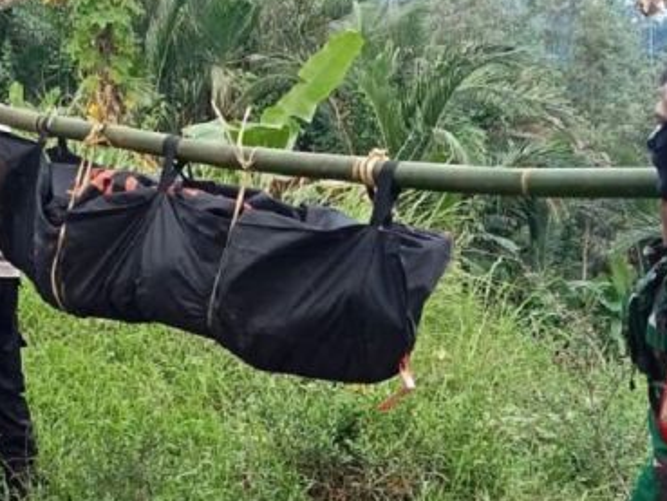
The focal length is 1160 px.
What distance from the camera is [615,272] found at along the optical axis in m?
6.98

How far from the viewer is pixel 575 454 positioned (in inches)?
166

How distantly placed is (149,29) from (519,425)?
24.5 feet

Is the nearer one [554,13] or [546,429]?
[546,429]

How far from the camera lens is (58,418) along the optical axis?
4510 mm

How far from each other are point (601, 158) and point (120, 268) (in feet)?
33.2

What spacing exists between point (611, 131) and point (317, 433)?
1407cm

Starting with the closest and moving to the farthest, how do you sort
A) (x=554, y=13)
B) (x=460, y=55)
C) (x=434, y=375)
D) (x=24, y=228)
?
(x=24, y=228) → (x=434, y=375) → (x=460, y=55) → (x=554, y=13)

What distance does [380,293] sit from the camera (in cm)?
248

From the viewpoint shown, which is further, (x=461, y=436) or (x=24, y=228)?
(x=461, y=436)

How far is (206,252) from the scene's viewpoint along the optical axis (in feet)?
9.03

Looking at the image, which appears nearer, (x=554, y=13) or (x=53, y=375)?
(x=53, y=375)

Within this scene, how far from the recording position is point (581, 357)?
555 cm

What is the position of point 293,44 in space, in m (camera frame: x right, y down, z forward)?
(-0.43, -2.21, 12.45)

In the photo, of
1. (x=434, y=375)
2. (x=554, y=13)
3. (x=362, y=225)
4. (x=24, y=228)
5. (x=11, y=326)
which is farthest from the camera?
(x=554, y=13)

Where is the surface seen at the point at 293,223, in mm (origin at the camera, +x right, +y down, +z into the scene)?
(-91, -61, 2637)

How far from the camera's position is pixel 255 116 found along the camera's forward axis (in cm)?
989

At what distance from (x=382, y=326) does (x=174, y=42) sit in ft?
29.0

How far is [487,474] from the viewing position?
4.09 m

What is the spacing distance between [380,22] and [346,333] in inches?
407

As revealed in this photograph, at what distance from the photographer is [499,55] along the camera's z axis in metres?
11.0

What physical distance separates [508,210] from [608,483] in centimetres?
787

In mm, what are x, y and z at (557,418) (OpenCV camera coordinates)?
(809, 610, 4373)
